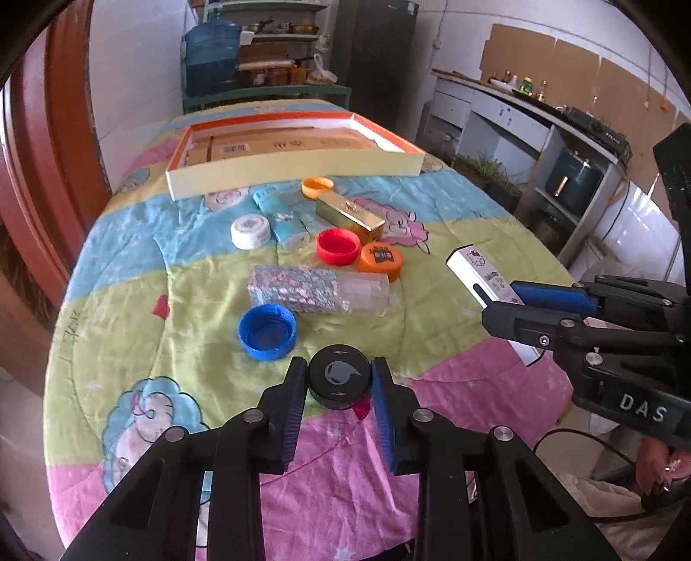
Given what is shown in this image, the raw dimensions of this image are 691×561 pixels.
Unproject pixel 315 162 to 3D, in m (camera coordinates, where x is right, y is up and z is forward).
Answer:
(-0.027, 0.139, 0.253)

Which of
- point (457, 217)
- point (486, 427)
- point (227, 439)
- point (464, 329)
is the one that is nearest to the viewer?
point (227, 439)

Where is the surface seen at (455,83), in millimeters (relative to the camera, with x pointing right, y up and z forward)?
(655, 1213, 1055)

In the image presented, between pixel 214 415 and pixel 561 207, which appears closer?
pixel 214 415

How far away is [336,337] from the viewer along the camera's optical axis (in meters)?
0.147

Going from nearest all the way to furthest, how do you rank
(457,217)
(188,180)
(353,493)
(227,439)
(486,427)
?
(227,439)
(353,493)
(486,427)
(188,180)
(457,217)

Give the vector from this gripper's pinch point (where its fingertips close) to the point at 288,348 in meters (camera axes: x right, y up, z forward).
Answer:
(-0.026, 0.007, 0.003)

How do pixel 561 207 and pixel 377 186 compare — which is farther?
pixel 561 207

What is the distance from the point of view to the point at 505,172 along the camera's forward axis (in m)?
1.197

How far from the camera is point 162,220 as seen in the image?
198 mm

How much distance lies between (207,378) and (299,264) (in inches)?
3.81

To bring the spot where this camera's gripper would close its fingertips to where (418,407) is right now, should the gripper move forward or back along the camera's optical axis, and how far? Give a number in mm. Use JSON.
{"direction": "back", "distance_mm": 45}

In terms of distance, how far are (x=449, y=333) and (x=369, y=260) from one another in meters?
0.070

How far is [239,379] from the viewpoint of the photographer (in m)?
0.124

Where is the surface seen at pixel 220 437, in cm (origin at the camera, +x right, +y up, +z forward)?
(-3.5, -4.1, 6.4)

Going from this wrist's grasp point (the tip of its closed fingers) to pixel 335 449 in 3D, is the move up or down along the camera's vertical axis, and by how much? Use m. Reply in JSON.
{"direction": "down", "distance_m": 0.035}

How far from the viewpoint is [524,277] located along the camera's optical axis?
20.8 cm

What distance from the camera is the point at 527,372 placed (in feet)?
0.461

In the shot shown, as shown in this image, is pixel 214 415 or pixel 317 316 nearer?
pixel 214 415

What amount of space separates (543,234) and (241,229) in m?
1.387

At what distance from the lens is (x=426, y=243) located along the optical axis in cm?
21.6

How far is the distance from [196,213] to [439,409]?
0.242 meters

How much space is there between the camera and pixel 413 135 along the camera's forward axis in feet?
6.979

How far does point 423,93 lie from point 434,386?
263.0 centimetres

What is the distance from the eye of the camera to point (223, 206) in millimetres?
219

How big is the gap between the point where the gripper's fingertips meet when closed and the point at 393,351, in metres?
0.033

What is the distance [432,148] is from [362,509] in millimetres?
1898
